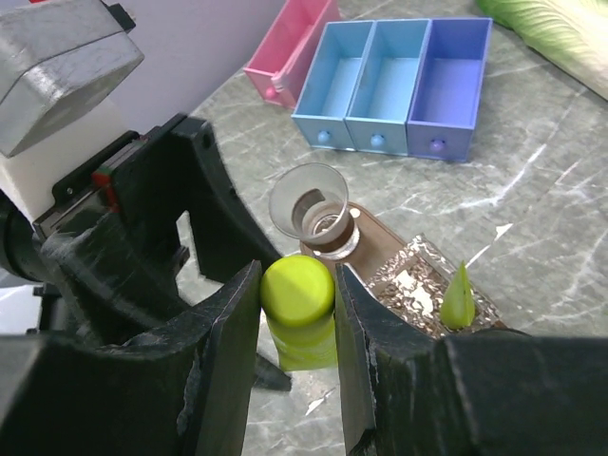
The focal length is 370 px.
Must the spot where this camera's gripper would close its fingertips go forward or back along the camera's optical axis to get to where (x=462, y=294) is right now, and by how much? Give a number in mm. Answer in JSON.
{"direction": "forward", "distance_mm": 120}

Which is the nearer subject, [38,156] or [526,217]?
[38,156]

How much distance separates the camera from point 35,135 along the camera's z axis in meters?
0.12

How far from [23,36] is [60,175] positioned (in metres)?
0.06

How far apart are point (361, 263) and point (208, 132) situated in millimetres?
302

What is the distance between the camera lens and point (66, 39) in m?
0.10

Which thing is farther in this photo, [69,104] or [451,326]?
[451,326]

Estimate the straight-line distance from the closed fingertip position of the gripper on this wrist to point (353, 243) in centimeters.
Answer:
30.4

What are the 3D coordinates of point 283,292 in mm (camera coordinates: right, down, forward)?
(-10, 24, 136)

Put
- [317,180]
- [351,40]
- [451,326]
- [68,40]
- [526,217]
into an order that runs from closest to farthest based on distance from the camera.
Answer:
1. [68,40]
2. [451,326]
3. [317,180]
4. [526,217]
5. [351,40]

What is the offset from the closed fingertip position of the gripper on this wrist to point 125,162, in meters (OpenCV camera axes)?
(-0.070, -0.044, 0.003)

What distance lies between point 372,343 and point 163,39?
2.143 ft

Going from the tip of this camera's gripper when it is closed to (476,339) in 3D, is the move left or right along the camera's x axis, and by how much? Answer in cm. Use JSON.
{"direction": "right", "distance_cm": 2.0}

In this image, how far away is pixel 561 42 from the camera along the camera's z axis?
446 mm

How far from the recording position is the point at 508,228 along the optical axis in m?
0.44

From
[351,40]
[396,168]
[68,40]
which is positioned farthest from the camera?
[351,40]

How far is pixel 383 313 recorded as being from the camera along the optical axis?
0.306 feet

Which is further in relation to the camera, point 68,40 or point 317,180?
point 317,180

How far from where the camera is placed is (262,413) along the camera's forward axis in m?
0.45

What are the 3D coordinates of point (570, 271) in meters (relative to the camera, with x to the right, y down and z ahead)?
(0.283, 0.049, 0.403)

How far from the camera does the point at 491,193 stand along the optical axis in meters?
0.46

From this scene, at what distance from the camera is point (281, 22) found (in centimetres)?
58.6

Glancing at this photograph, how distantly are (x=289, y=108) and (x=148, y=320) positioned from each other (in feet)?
1.67

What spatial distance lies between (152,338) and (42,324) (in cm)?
41.5

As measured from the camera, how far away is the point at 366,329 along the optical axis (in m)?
0.08

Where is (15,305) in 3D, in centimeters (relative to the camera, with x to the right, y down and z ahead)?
(-31.2, 8.4, 39.0)

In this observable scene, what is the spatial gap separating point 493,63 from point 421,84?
0.13m
